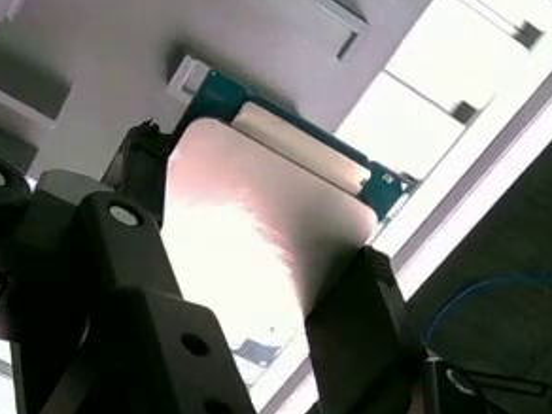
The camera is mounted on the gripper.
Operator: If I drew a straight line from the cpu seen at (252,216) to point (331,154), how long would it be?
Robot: approximately 2.3 centimetres
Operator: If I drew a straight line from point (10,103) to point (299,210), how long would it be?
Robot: approximately 16.9 centimetres
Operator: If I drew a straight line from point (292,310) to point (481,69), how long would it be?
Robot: approximately 21.0 centimetres
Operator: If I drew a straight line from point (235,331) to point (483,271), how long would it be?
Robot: approximately 126.3 centimetres
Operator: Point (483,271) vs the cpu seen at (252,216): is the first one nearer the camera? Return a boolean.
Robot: false
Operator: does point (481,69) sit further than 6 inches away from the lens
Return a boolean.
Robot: true
